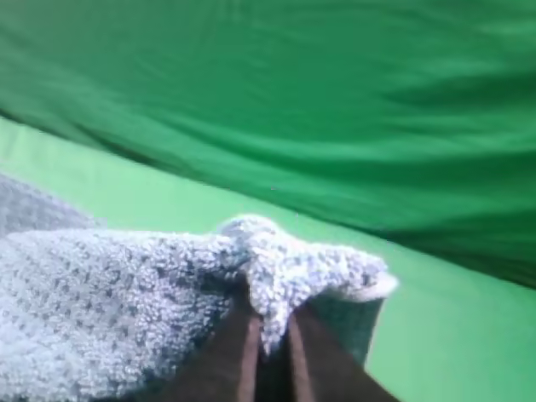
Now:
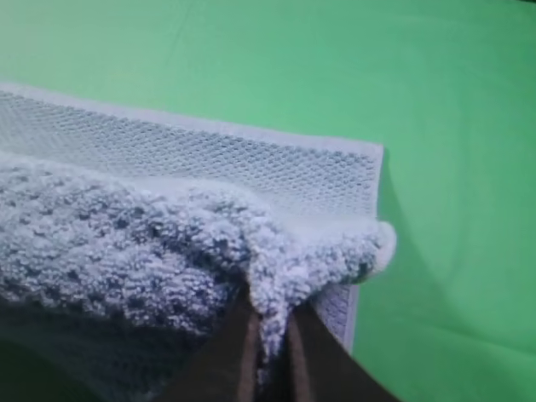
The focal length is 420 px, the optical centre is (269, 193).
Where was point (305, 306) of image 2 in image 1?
on the gripper
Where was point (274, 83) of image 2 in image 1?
hidden
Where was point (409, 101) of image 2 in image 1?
hidden
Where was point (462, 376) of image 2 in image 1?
out of view
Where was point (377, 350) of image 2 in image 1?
out of view
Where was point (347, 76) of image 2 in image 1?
hidden
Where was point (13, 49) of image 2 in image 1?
out of view
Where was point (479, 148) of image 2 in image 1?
out of view
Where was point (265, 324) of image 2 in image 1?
moved
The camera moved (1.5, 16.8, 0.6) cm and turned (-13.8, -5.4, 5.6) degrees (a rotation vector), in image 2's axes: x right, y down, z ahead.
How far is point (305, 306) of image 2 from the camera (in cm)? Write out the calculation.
In image 1: it moves with the camera, so can't triangulate
Depth: about 10.2 cm
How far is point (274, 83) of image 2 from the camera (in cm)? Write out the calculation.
In image 1: hidden, so can't triangulate
Depth: about 43.5 cm
